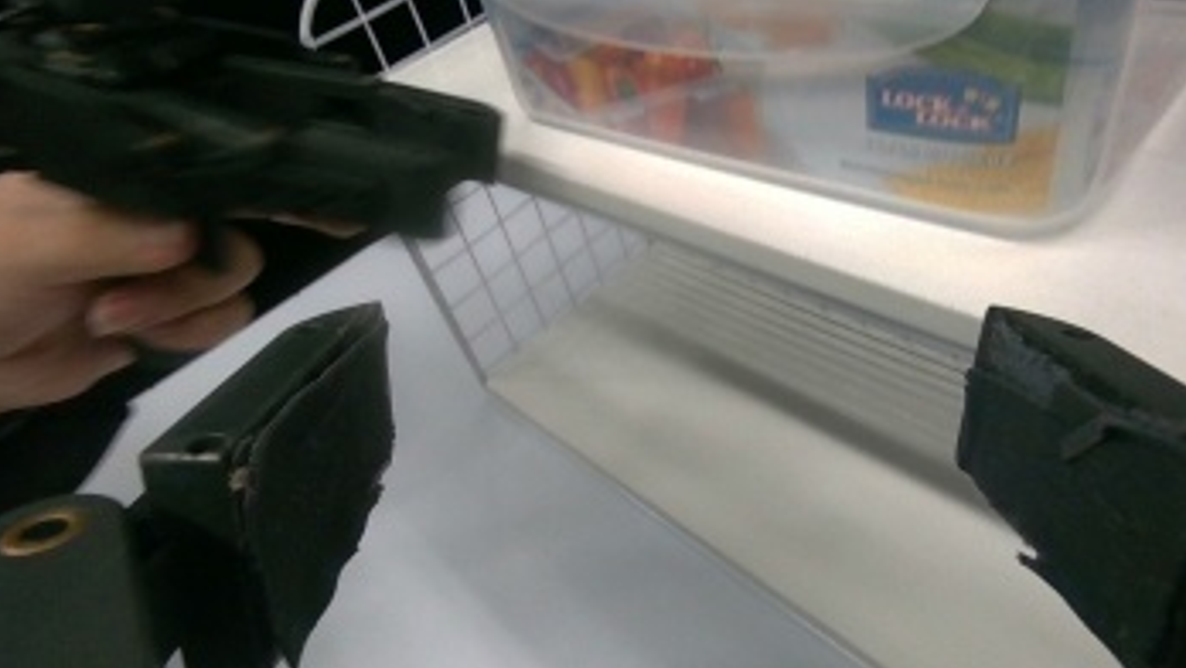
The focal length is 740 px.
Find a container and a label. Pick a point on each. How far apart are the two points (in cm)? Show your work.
Container: at (850, 49), depth ≈ 14.7 cm
Label: at (935, 103), depth ≈ 14.5 cm
Offset across the image ≈ 2.0 cm
Depth offset = 14.7 - 14.5 = 0.2 cm
Distance = √(offset across the image² + depth offset²) = √(2.0² + 0.2²) = 2.0 cm
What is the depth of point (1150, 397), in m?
0.069
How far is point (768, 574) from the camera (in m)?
0.311
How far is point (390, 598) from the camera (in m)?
0.365
